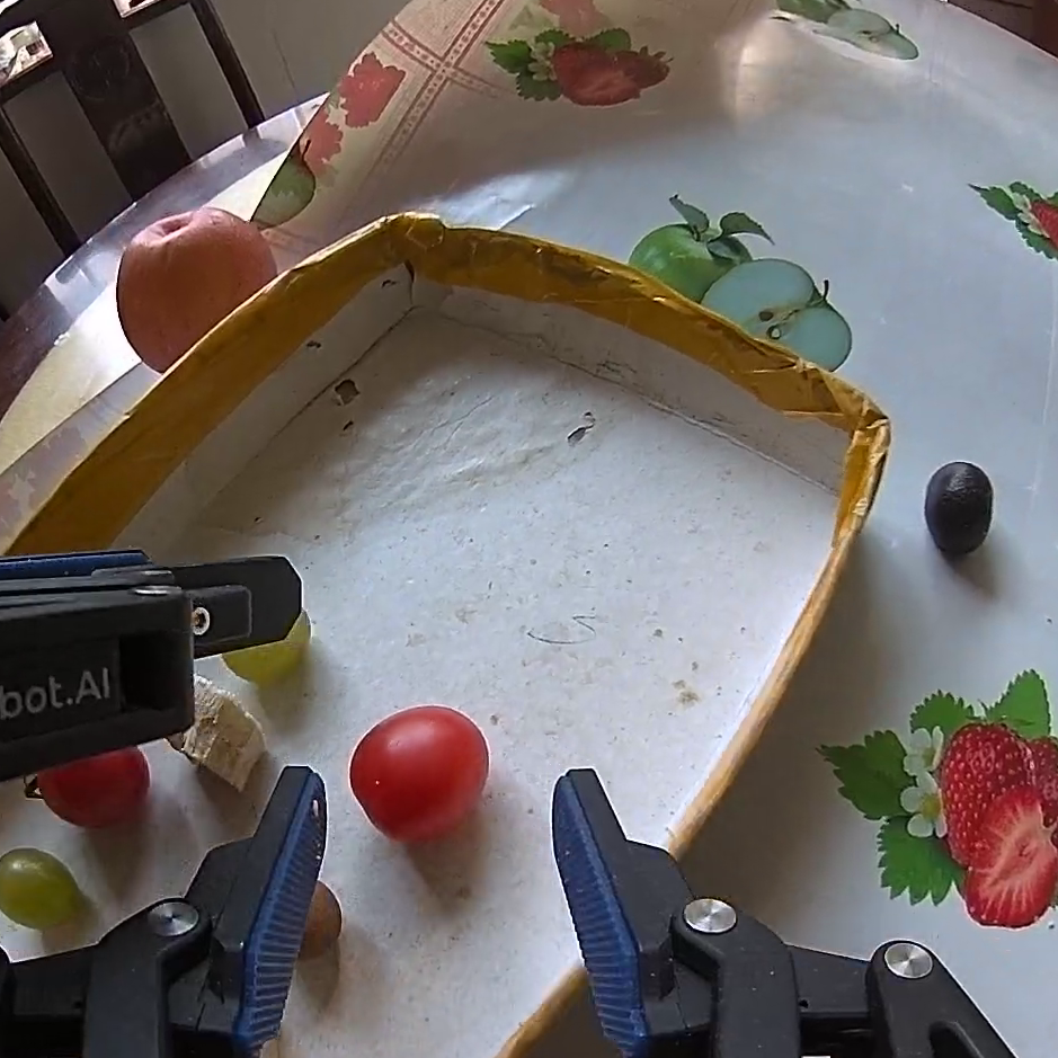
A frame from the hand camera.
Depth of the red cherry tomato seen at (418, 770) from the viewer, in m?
0.149 meters.
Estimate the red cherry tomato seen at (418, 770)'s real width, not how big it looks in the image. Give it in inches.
1.2 inches.
